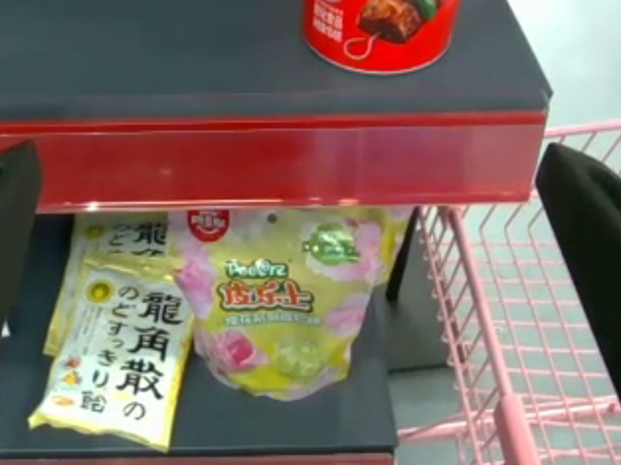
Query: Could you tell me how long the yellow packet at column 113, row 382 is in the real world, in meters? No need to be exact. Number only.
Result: 0.18
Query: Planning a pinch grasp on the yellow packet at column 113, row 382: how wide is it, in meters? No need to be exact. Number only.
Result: 0.12
